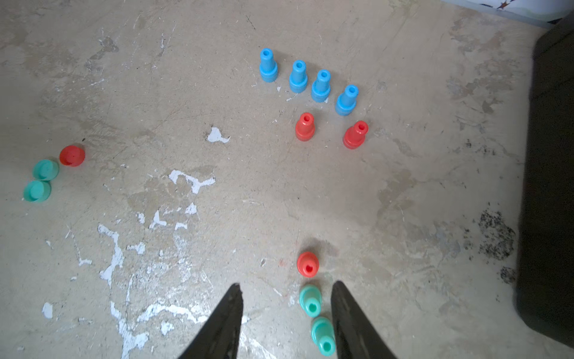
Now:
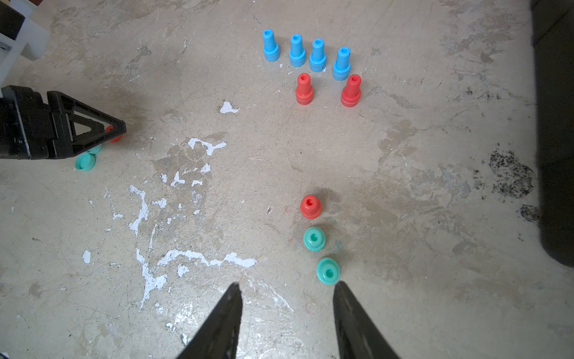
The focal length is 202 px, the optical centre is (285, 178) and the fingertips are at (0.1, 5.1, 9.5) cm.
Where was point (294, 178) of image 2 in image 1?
[291, 227]
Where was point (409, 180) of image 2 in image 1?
[405, 236]
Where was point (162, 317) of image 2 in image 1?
out of view
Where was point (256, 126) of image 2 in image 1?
[250, 162]
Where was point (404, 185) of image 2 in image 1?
[400, 242]
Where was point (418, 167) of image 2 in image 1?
[414, 223]
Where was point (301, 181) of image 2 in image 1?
[298, 230]
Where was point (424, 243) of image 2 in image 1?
[414, 302]
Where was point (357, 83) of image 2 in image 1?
[363, 132]
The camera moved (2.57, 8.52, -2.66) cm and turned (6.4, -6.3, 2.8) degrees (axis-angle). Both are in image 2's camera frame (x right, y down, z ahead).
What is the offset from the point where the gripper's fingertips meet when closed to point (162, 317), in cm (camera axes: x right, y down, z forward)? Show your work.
Same point in image 1: out of view, so can't triangulate
Depth by eye ≈ 24.1 cm
Right of the camera ≈ -14.8 cm
Down from the camera ≈ 15.4 cm
Offset = (right, down, depth) - fingertips = (-14.8, 15.4, 24.1) - (0.1, 5.1, 9.5) = (-14.9, 10.3, 14.6) cm
Between the fingers? no
